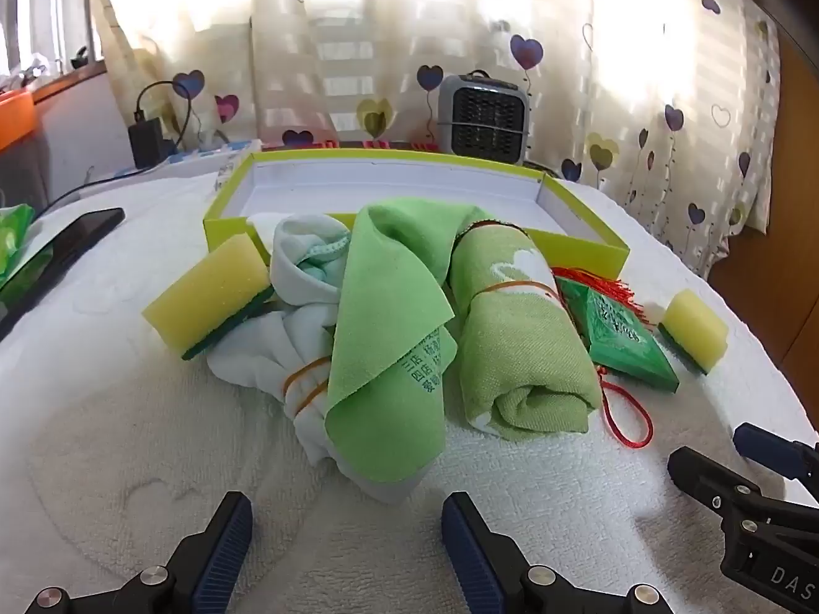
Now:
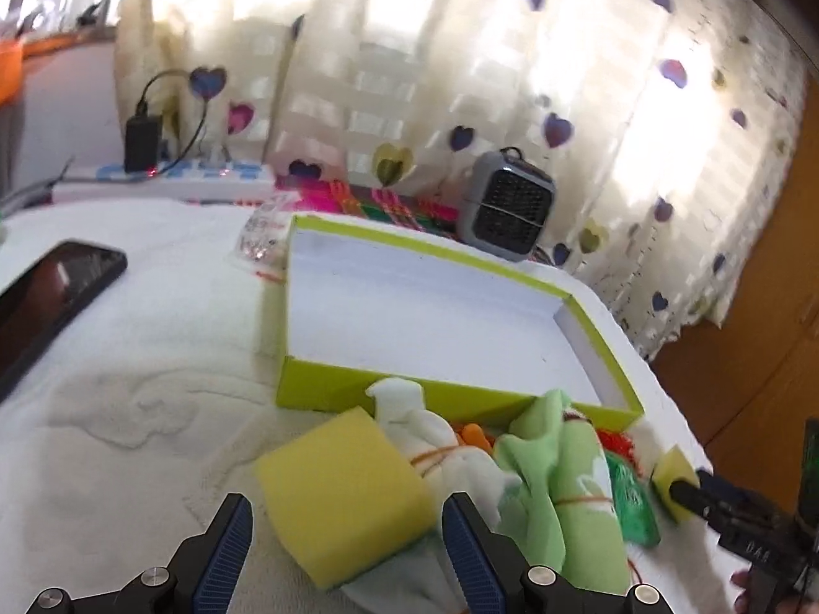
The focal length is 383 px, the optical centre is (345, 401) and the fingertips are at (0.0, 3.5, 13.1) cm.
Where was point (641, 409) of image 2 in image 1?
[627, 250]
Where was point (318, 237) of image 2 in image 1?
[277, 166]
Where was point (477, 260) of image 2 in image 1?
[435, 157]
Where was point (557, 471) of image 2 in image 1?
[463, 267]
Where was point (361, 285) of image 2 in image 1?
[315, 193]
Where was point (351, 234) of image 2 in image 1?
[304, 157]
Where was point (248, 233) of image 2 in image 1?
[220, 177]
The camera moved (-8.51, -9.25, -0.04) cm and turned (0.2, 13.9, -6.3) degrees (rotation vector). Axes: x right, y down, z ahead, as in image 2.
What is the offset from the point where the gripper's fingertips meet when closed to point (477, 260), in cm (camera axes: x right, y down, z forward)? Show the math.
Same point in image 1: (435, 157)
Lens distortion: noticeable, but triangulation still works here
Corrected for the turn = (435, 157) rotated by (-0.2, -13.9, 6.3) degrees = (366, 173)
Disparity in x = 366 - 477 = -111 px
Pixels from centre = 366 - 345 = 21 px
Depth = (focal length * move right - pixels from centre * move ahead) / disparity = (383 * (-8.51) - 21 * (-0.04)) / (-111) = (-3259.33 - (-0.84)) / (-111) = -3258.49 / (-111) = 29.4 cm
Right of the camera ≈ 11.1 cm
Down from the camera ≈ -11.9 cm
From the fingertips = (right, down, depth) - fingertips = (11.1, -11.9, 29.4) - (0.0, 3.5, 13.1) = (11.1, -15.4, 16.3) cm
Would the fingertips close on that exact spot? no
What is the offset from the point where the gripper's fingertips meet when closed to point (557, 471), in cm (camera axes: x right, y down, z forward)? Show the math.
Same point in image 1: (463, 267)
Lens distortion: too large to triangulate
Depth ≈ 17.1 cm
Right of the camera ≈ 10.7 cm
Down from the camera ≈ 3.5 cm
From the fingertips = (right, down, depth) - fingertips = (10.7, 3.5, 17.1) - (0.0, 3.5, 13.1) = (10.7, 0.0, 4.0) cm
Would the fingertips close on that exact spot? no
